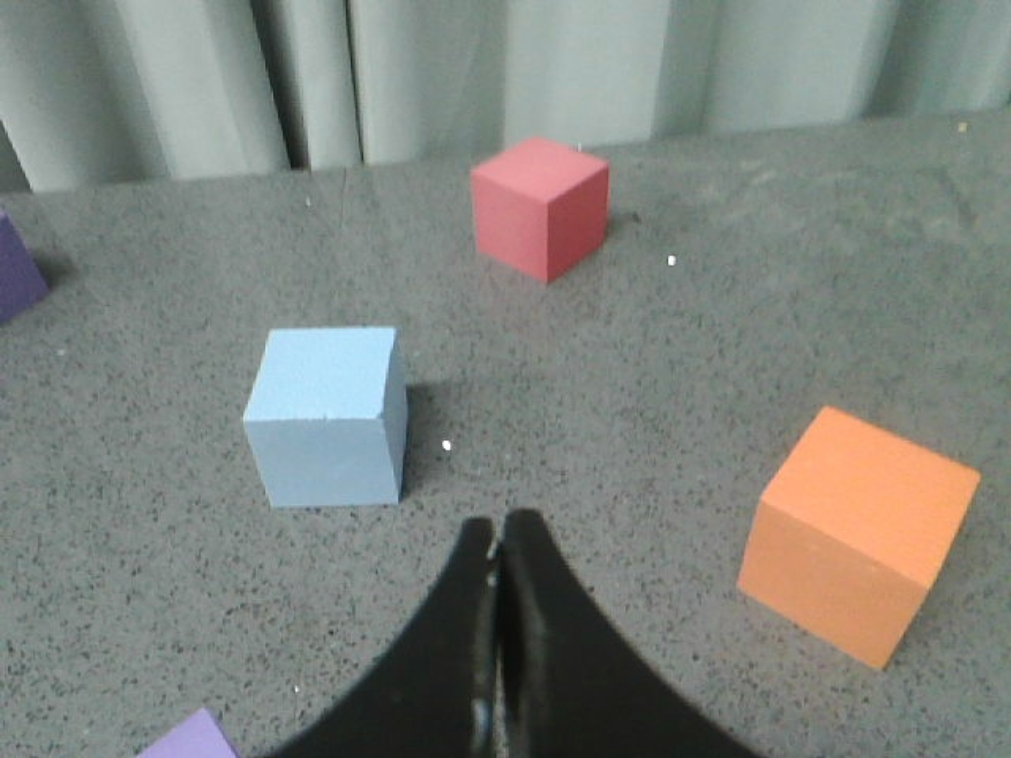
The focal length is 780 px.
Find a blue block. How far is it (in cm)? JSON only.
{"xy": [324, 419], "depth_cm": 32.4}
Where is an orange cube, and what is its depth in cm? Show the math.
Location: (861, 512)
Endpoints: (803, 627), (898, 438)
Span in the image = sqrt((898 - 803)^2 + (627 - 438)^2) = 212 px
True span ≈ 8.2 cm
Depth = focal length * true span / span in the image = 780 * 8.2 / 212 = 30.2 cm
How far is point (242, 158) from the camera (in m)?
0.596
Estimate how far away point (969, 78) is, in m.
0.626
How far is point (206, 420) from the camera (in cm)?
40.9
